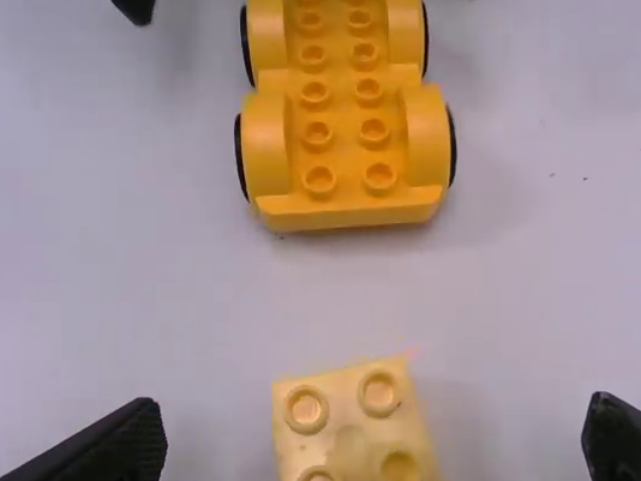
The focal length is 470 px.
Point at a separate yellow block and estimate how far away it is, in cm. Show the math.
Pixel: (355, 451)
Edges: (280, 474), (429, 442)
Span in the image = sqrt((429 - 280)^2 + (474 - 442)^2) = 152 px
Physical span: about 3.1 cm
Distance = focal length * physical span / span in the image = 470 * 3.1 / 152 = 9.6 cm
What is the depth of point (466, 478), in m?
0.11
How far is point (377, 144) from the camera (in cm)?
13.0
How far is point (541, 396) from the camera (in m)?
0.12
